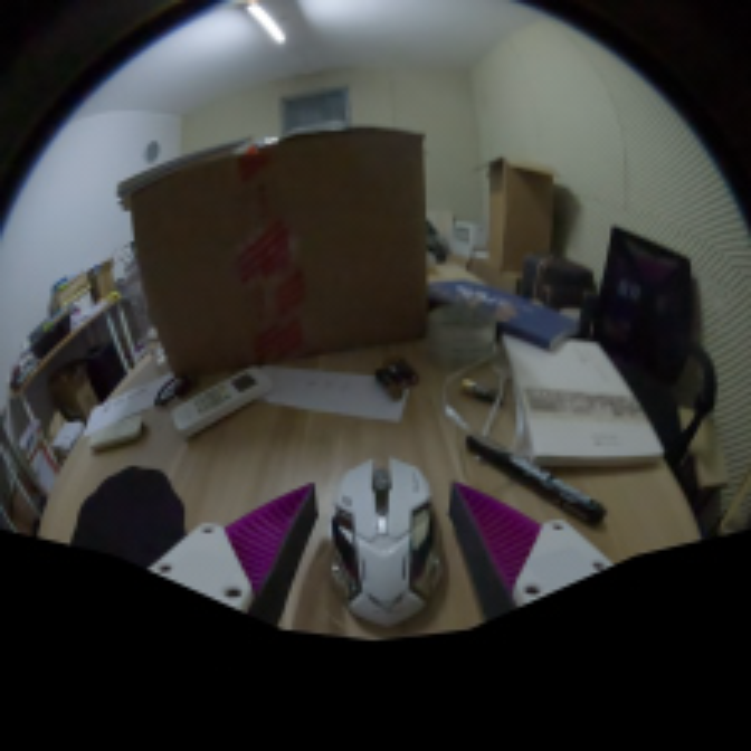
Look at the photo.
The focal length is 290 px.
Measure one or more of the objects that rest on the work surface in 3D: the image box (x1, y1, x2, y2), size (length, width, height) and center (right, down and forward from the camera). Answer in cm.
- white computer mouse: [332, 459, 443, 627]; [11.4, 6.6, 4.2]; [0.7, 10.8, 16.7] cm

